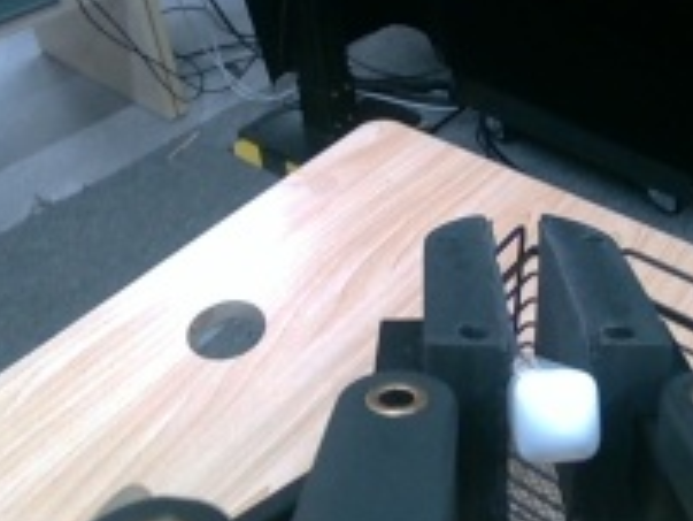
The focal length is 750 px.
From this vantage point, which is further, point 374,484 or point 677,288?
point 677,288

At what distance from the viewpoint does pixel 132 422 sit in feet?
1.477

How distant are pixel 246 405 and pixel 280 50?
4.077 feet

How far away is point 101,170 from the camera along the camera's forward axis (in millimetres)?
1688

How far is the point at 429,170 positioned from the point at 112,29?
1232mm

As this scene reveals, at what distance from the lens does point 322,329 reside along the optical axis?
48.7 centimetres

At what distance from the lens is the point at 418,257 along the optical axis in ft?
1.732

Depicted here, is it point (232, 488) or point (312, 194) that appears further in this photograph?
point (312, 194)

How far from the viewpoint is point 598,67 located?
1.343m

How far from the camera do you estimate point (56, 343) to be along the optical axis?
1.642ft

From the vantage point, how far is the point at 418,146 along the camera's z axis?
62.5 centimetres

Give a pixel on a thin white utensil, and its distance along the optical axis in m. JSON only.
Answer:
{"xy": [553, 415], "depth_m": 0.076}

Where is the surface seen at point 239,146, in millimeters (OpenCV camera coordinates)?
(-233, -255, 1704)

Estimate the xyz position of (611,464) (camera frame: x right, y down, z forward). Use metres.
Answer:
(0.028, 0.022, 0.078)

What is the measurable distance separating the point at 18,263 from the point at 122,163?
33.5 centimetres

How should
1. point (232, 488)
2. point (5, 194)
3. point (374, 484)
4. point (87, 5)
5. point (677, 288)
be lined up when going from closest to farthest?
point (374, 484) → point (232, 488) → point (677, 288) → point (87, 5) → point (5, 194)

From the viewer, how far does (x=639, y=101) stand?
1.322 m

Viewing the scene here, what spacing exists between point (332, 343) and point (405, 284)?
0.068m
